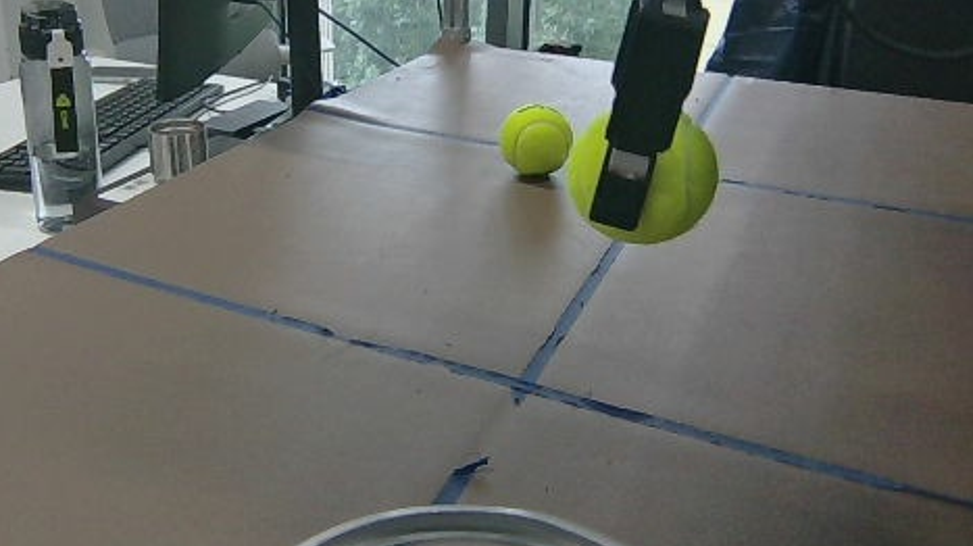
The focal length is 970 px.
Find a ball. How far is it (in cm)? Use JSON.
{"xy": [538, 132], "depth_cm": 87.0}
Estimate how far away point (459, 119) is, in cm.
108.2
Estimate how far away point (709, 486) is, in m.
0.487
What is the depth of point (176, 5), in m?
0.976
